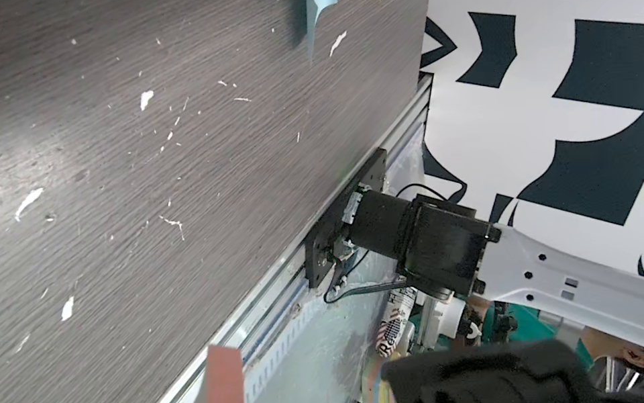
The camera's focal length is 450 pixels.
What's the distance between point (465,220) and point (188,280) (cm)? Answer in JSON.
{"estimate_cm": 28.6}
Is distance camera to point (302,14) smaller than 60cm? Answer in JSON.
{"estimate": true}
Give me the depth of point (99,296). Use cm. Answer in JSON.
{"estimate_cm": 21.6}
